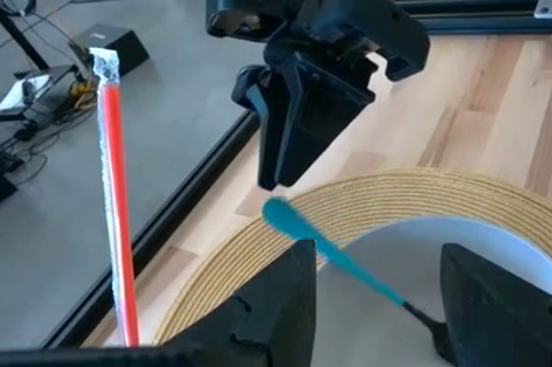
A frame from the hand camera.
* **gripper approach distance the red straw at 114,193:** 73mm
* **gripper approach distance the utensil at 345,266:** 162mm
* **the utensil at 345,266 L-R distance from jaws:** 8mm left
